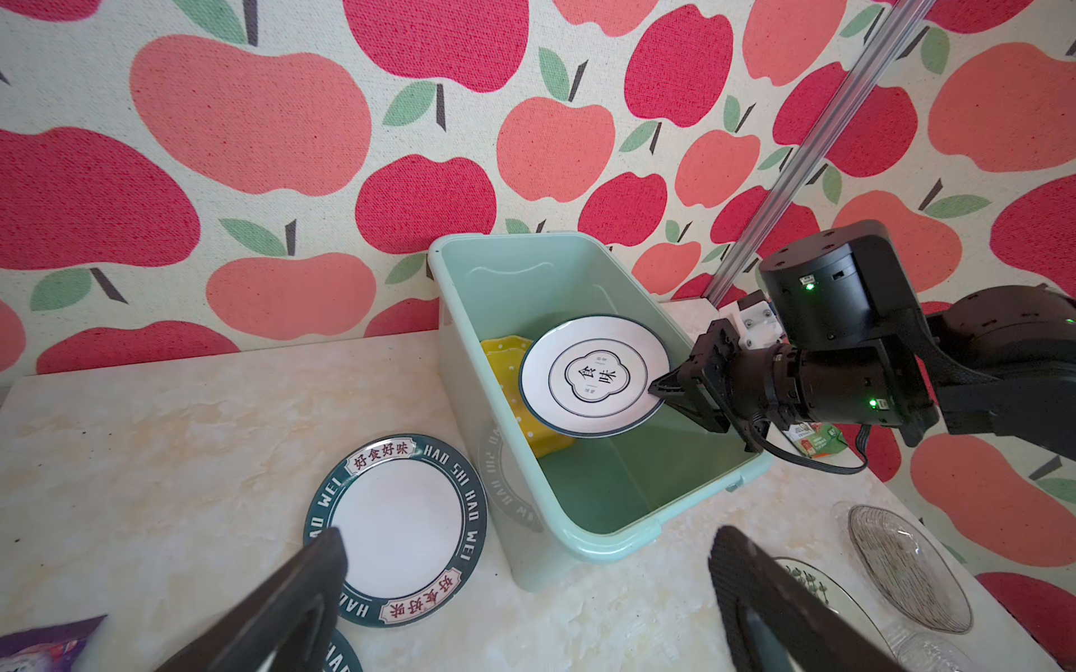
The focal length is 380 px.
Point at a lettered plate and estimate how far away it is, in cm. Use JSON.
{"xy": [401, 498], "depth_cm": 42.3}
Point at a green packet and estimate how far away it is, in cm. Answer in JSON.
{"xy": [816, 437], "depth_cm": 65.2}
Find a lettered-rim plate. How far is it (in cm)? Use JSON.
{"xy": [367, 610], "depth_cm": 34.0}
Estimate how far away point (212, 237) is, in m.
0.410
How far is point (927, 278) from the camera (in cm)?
61.0
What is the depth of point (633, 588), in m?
0.420
